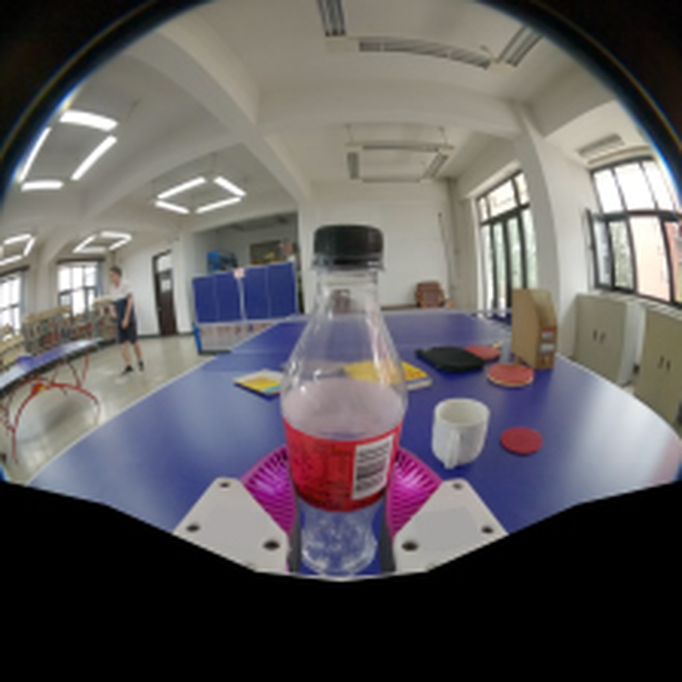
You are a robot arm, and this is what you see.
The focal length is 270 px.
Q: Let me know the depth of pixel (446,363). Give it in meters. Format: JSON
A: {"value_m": 0.807}
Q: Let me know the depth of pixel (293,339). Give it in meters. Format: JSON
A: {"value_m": 1.473}
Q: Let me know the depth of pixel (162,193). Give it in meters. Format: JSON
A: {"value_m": 3.564}
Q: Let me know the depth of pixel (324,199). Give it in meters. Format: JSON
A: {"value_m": 5.995}
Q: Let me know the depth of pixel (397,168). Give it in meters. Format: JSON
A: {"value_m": 4.992}
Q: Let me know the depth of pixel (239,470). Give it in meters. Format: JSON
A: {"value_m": 0.398}
